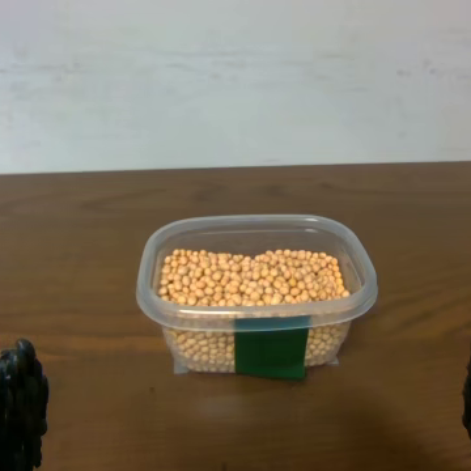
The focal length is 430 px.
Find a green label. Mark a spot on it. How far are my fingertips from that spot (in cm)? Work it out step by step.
Where the fingertips would meet: pixel (245, 389), depth ≈ 9.5 cm
Green label: pixel (271, 339), depth ≈ 26.8 cm
Ahead = object depth - fingertip depth = 26.8 - 9.5 = 17.3 cm
Right of the fingertips ≈ 1.6 cm
Down from the fingertips ≈ 3.2 cm
Distance = sqrt(ahead^2 + right^2 + down^2) = sqrt(17.3^2 + 1.6^2 + 3.2^2) = 17.7 cm
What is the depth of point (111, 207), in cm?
51.6
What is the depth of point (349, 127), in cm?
59.9
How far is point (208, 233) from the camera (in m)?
0.341
